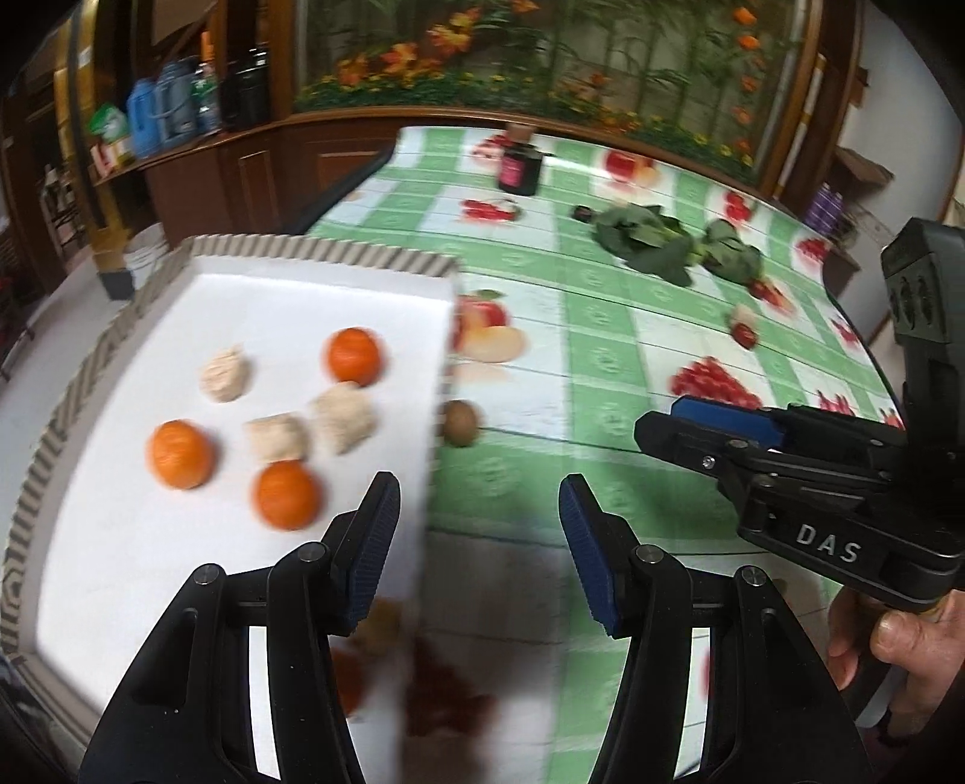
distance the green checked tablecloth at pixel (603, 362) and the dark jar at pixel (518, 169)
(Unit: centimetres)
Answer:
Approximately 29.4 cm
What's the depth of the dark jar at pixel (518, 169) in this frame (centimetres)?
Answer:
Approximately 39.1 cm
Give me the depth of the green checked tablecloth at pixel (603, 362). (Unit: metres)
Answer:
Approximately 0.243 m
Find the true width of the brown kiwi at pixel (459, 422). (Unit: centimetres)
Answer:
Approximately 2.0 cm
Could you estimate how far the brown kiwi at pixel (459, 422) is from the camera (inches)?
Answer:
Approximately 7.2 in
